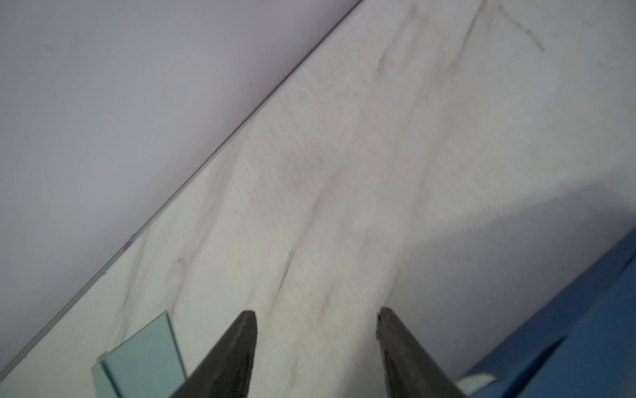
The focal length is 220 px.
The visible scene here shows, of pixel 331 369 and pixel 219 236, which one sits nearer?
pixel 331 369

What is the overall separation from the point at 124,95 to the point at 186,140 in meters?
0.053

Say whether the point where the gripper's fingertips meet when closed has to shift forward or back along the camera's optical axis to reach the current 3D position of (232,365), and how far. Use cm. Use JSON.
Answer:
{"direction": "back", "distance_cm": 2.3}

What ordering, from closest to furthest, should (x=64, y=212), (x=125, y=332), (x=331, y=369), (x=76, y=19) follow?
(x=76, y=19), (x=331, y=369), (x=64, y=212), (x=125, y=332)

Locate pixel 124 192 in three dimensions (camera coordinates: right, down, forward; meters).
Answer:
(-0.168, -0.002, 0.197)

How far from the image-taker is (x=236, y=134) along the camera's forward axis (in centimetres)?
20.0

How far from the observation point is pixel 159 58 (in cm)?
13.7

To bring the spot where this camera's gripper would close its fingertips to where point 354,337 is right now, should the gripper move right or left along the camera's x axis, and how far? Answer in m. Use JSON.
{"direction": "right", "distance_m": 0.026}

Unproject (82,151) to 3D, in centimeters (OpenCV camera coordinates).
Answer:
(-16.0, -2.8, 15.4)

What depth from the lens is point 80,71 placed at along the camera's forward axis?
0.401ft

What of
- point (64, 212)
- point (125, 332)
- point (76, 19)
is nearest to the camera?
point (76, 19)

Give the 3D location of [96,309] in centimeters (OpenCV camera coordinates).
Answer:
(-23.3, 11.6, 23.9)

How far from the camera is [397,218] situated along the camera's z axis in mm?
143

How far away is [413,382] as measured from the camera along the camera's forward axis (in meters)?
0.063

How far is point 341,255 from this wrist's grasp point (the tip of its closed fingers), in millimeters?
62

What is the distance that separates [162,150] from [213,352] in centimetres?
16.9

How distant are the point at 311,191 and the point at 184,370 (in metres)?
0.180

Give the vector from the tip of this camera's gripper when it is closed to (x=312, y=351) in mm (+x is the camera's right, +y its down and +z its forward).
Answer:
(-2, 50, 58)

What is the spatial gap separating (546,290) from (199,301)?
23.4 centimetres

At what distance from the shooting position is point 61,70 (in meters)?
0.118

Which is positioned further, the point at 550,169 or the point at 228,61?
the point at 228,61

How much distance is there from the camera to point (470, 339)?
122 millimetres

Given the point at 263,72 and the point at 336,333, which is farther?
the point at 263,72

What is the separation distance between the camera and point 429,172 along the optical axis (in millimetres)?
140

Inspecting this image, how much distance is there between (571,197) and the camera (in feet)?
0.379

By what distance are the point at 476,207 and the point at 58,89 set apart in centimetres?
24.3

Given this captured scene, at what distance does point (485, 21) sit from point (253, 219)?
0.202m
